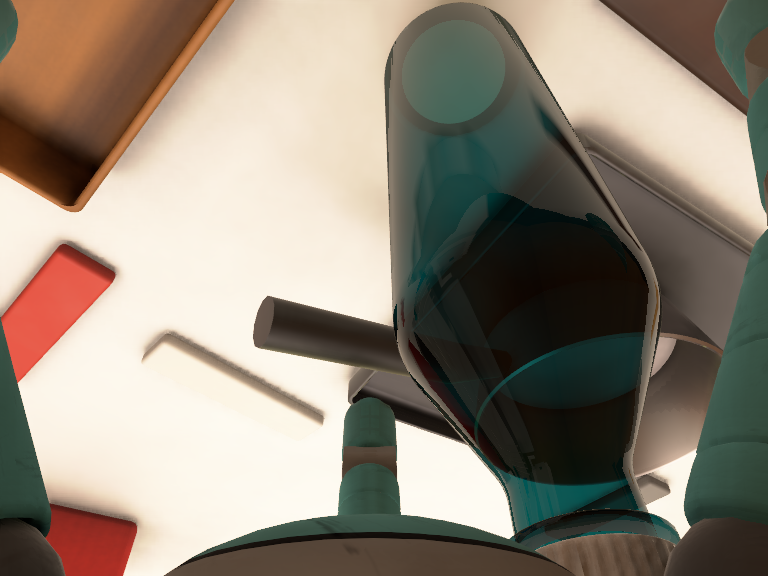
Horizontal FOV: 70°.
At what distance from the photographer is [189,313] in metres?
0.332

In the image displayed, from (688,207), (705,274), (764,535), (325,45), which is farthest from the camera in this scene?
(705,274)

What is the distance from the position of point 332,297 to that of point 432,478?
0.223 m

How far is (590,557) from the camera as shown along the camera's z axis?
0.075 m

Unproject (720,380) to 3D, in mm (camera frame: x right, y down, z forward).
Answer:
(45, 12, 74)

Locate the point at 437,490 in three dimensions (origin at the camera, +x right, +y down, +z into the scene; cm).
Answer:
(4.7, 17.7, 48.2)

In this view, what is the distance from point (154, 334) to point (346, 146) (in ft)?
0.588

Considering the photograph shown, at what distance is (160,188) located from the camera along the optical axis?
0.898 ft

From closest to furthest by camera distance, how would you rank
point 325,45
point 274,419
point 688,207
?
point 325,45 → point 688,207 → point 274,419

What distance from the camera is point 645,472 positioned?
0.350 m

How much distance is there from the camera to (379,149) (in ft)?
0.856

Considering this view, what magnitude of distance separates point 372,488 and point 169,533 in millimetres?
433

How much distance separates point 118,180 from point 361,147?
0.397 feet

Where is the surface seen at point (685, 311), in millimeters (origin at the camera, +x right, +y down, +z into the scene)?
(182, 14, 333)

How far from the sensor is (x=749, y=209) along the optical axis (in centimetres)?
28.7

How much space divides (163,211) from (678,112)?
9.96 inches

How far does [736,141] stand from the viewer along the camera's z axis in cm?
26.1

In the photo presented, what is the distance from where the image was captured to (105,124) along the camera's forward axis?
0.809 ft

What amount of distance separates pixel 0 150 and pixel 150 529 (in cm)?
41.7

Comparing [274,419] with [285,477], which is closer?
[274,419]

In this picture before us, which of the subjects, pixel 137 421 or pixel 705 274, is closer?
pixel 705 274

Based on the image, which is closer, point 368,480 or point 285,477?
point 368,480

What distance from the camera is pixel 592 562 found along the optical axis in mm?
75
